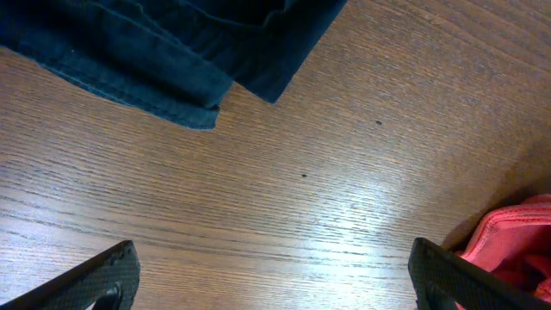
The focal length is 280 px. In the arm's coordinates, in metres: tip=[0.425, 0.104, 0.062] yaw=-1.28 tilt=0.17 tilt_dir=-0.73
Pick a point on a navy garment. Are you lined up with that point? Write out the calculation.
Navy garment: pixel (157, 54)
Going straight down, the gripper lands at: (257, 169)
Error right in the picture ~ -0.037 m
Error up in the picture ~ 0.063 m
Picture right, in the arm's axes = (cos(yaw), sin(yaw)) = (cos(-1.28), sin(-1.28)) = (0.287, -0.958)
Picture up, in the arm's axes = (-sin(yaw), cos(yaw)) = (0.958, 0.287)
Move = error right * picture right + error up * picture up = -0.037 * (0.287, -0.958) + 0.063 * (0.958, 0.287) = (0.050, 0.054) m
New position = tip + move = (0.425, 0.104) + (0.050, 0.054) = (0.475, 0.158) m
Distance to move = sqrt(0.050**2 + 0.054**2) = 0.074 m
Lined up (within 0.02 m)? 0.074 >= 0.02, so no
